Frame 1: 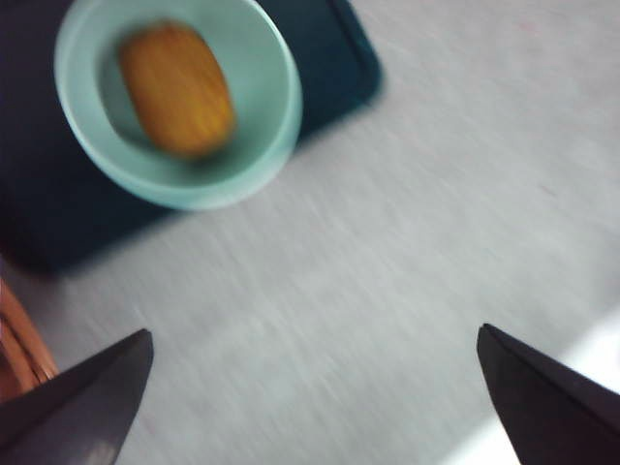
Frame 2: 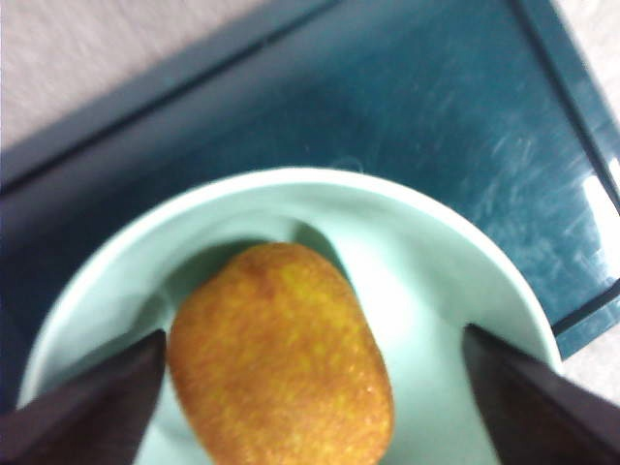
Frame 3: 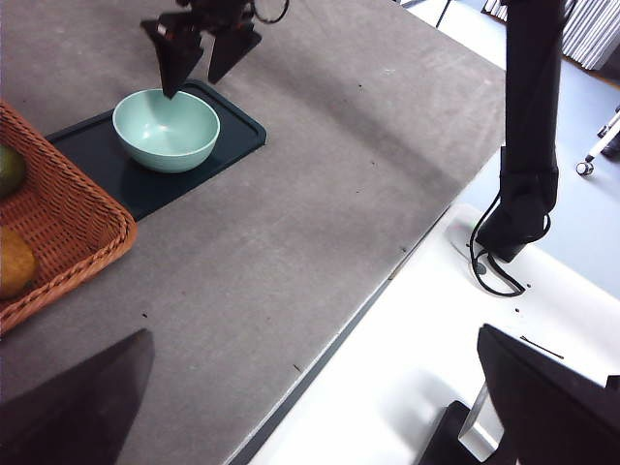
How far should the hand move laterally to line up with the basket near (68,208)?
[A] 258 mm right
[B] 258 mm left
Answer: [B]
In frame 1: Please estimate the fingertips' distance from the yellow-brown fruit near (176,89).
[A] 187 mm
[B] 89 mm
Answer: [A]
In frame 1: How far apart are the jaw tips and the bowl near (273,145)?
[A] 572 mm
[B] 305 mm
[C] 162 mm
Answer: [C]
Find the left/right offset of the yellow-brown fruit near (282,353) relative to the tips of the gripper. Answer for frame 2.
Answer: 10 mm left.
